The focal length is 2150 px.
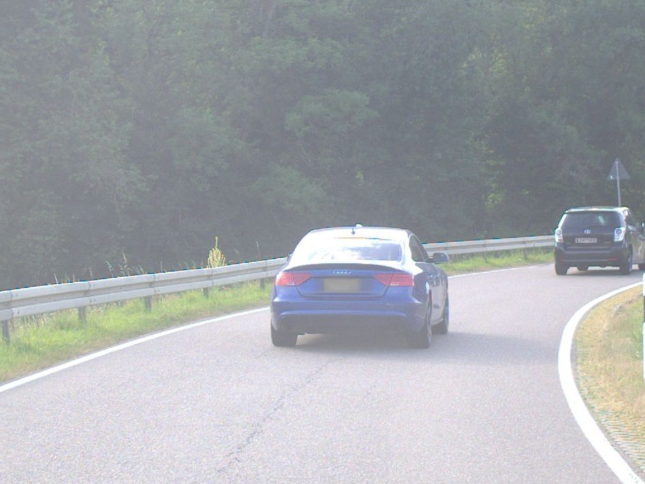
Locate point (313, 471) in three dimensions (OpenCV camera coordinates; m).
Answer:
(-0.06, 1.38, 12.96)

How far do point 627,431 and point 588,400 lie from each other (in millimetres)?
2190

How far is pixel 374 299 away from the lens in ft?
76.0

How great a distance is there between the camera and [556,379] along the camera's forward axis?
66.6 ft

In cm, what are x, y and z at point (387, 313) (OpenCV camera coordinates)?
(69, 76, 2310)

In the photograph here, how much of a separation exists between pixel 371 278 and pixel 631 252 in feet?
89.8

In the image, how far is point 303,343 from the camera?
23969 mm

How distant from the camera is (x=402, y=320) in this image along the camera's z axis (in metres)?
23.1

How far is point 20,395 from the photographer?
58.9 ft

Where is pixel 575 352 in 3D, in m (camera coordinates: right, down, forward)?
(2.83, 1.23, 24.07)

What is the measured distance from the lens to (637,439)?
1511 centimetres

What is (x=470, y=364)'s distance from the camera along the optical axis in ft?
72.4

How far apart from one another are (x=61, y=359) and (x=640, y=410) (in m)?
7.00

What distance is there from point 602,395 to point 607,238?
31501mm

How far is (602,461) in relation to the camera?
13.8 m

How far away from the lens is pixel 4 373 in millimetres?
19811
